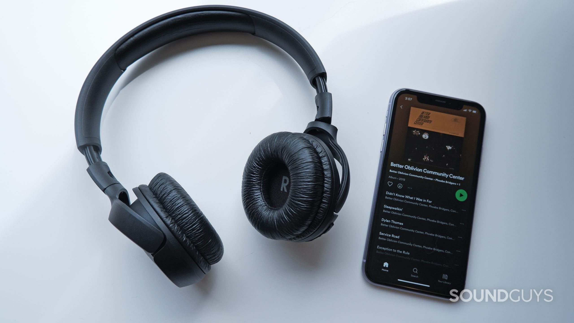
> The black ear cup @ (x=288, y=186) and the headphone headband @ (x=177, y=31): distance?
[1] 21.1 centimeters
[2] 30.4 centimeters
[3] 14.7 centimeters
[3] 14.7 centimeters
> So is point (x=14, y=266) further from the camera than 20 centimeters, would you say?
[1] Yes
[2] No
[1] Yes
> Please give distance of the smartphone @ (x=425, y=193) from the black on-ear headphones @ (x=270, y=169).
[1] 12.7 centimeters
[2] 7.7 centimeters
[1] 12.7 centimeters
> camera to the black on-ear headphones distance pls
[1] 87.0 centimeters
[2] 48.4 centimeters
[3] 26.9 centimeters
[3] 26.9 centimeters
